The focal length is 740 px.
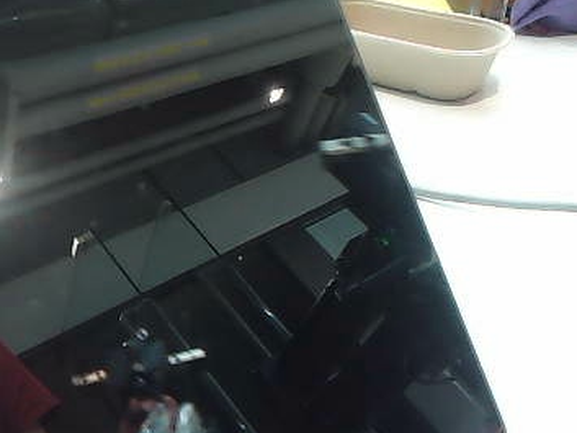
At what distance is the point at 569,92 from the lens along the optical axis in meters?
0.666

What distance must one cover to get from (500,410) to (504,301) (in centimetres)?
7.9

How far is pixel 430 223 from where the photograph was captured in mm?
463

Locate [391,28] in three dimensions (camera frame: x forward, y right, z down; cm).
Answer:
(71.1, 10.0, -18.2)

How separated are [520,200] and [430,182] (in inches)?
2.29

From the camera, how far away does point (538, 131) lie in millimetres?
588

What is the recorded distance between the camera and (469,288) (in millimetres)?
408

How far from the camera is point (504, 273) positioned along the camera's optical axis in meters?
0.422

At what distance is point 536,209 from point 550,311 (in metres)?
0.105

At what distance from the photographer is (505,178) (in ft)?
1.703

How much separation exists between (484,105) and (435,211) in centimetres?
19.3

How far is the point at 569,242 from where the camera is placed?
453mm

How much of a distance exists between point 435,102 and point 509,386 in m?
0.333

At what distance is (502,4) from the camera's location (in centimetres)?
78.2

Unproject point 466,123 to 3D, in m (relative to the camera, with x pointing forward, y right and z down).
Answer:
(0.596, 0.142, -0.075)

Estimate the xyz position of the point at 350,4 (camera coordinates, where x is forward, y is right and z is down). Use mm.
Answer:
(724, 62, -210)

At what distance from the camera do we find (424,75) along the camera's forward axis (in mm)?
620

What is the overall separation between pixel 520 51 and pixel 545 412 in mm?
505
